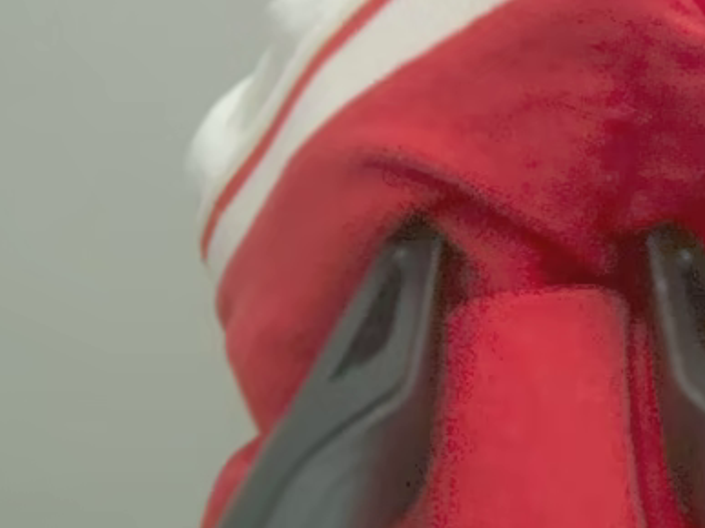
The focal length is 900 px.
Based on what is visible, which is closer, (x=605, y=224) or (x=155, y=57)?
(x=605, y=224)

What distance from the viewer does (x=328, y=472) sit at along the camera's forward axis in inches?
3.08

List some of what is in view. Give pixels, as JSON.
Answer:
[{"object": "red cloth", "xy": [541, 414]}]

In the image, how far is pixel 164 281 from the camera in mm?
667

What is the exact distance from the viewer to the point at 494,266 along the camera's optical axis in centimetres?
9.7

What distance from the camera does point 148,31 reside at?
23.64 inches

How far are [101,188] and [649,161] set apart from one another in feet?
1.867

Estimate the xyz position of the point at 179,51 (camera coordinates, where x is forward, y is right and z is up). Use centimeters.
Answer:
(61.2, -10.9, 13.9)

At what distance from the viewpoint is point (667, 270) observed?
3.48 inches

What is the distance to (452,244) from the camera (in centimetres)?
9.9

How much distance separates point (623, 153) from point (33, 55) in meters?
0.547

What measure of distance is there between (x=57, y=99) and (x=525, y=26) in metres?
0.546

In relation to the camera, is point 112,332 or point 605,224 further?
point 112,332

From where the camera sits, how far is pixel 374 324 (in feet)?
0.308

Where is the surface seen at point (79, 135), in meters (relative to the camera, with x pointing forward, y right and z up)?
(0.606, -0.165, 0.082)

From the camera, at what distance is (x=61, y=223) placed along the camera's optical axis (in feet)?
2.042
